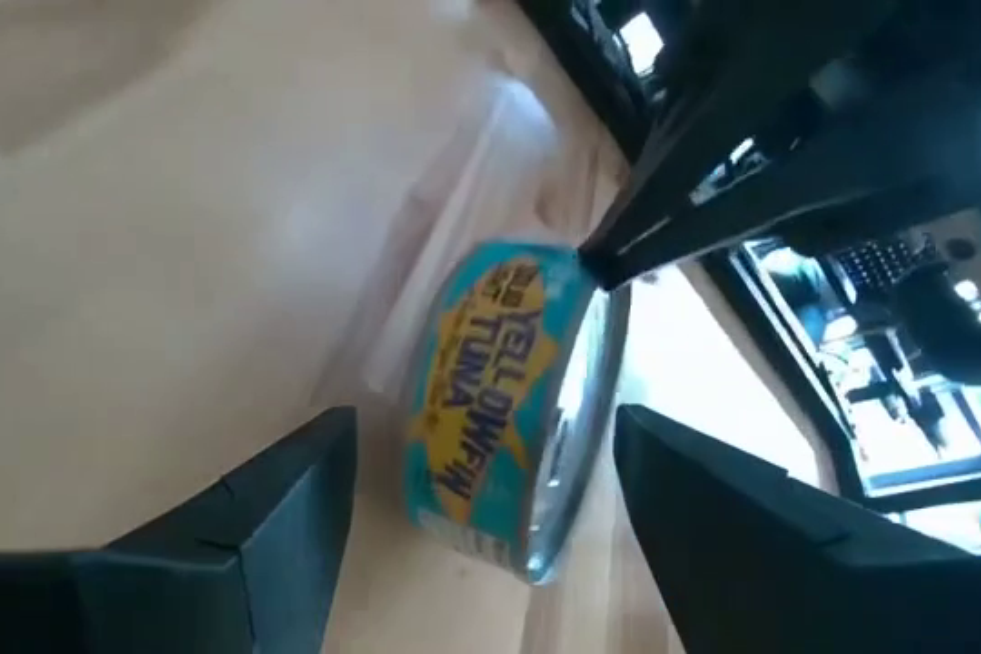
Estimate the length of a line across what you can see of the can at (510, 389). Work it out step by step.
Actual size ≈ 7.2 cm
Edge pixels: (454, 548), (563, 245)
Apparent size = √((563 − 454)² + (548 − 245)²) = 322 px
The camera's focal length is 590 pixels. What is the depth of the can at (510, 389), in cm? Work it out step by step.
Depth = focal length × actual size ÷ apparent size = 590 × 7.2 ÷ 322 = 13.2 cm
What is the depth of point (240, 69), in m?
0.179
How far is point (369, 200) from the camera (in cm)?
20.2
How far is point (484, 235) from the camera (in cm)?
24.8
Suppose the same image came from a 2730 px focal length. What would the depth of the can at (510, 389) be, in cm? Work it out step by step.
Depth = focal length × actual size ÷ apparent size = 2730 × 7.2 ÷ 322 = 61.0 cm
